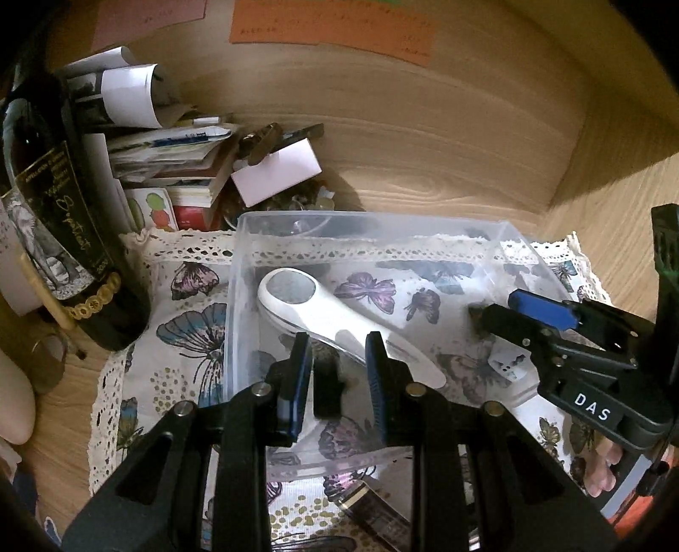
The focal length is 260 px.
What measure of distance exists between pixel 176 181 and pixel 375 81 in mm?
211

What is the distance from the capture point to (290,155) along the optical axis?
0.195 meters

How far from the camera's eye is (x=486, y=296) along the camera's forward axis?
25.2 centimetres

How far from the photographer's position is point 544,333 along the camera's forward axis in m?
0.104

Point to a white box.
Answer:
(276, 174)

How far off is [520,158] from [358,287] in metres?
0.315

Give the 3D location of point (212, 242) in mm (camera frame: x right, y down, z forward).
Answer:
(-103, -26, 193)

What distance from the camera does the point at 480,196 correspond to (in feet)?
1.098

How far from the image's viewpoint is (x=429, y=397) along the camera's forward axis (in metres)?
0.073

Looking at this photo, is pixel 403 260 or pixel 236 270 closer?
pixel 236 270

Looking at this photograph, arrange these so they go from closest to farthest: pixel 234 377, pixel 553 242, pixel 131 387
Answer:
pixel 234 377, pixel 131 387, pixel 553 242

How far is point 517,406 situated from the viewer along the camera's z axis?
162 mm

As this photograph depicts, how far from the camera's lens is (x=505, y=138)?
0.879 feet

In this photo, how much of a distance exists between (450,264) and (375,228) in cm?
11.8

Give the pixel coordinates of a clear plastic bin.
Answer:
(238, 297)

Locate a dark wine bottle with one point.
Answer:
(55, 221)

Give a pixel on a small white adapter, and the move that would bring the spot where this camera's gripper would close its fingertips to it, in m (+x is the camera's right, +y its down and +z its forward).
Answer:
(504, 361), offset (0.133, 0.035, 0.041)

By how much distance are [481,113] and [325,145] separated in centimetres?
20.2

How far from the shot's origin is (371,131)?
10.02 inches

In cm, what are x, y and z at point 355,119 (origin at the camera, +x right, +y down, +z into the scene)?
(1.7, -16.4, 24.2)
